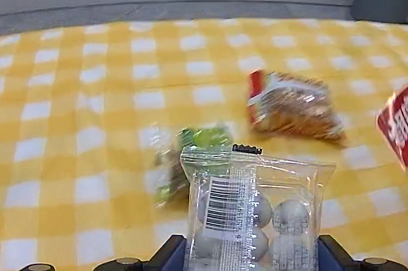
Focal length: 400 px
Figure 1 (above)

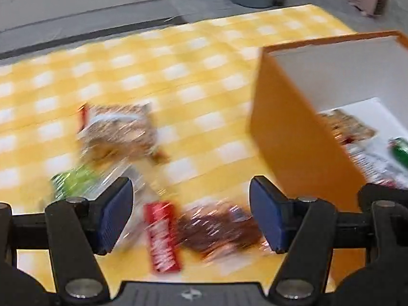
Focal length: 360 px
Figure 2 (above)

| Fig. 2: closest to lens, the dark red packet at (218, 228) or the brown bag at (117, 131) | the dark red packet |
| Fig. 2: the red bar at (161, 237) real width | 26mm |
